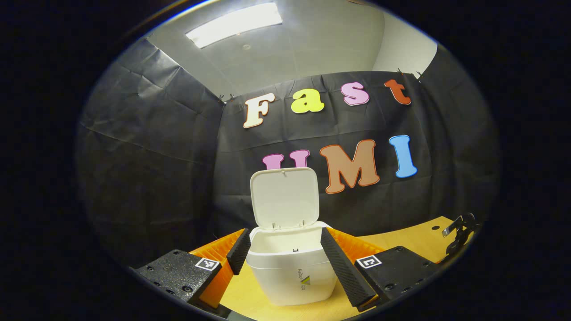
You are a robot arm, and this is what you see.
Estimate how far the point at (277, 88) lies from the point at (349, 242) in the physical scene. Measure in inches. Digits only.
46.5

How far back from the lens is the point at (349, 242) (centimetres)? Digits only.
9.5

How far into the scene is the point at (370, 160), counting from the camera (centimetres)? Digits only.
68.6

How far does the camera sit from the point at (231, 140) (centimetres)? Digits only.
98.4

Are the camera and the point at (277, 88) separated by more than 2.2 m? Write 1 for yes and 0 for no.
0

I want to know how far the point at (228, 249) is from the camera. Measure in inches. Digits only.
3.6

